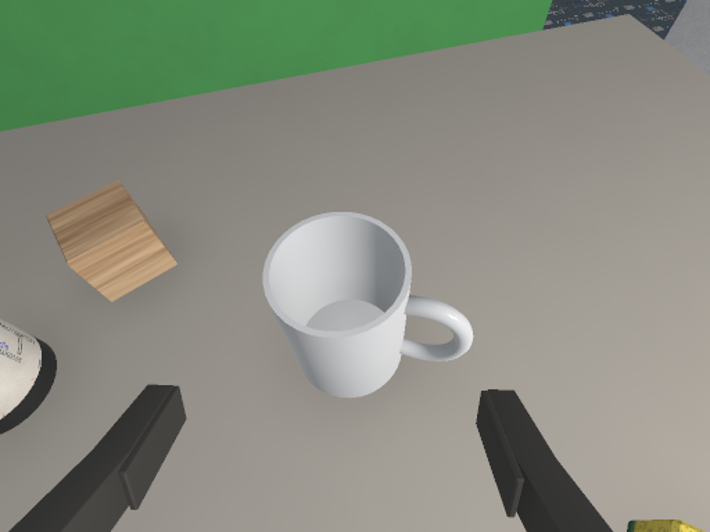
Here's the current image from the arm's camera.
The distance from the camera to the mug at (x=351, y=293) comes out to 11.0 inches.
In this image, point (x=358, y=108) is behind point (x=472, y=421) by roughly 6.8 inches.
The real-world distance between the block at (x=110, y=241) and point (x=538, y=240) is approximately 12.2 inches.
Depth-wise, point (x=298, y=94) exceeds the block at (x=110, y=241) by 6.6 inches.
